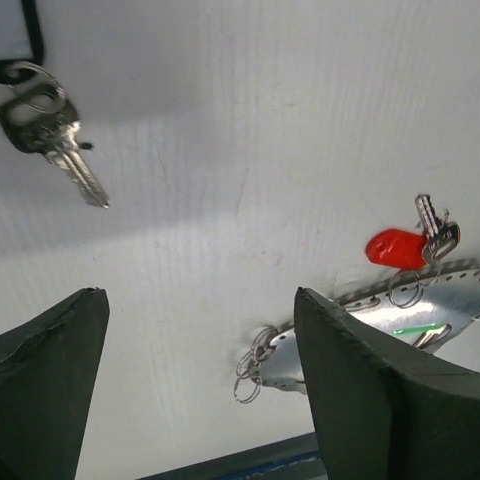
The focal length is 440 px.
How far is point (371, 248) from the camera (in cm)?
23.0
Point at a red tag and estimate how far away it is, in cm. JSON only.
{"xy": [395, 245], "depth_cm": 23.0}
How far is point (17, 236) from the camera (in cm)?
16.9
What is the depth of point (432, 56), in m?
0.164
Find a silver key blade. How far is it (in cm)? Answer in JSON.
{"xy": [65, 157], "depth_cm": 15.3}
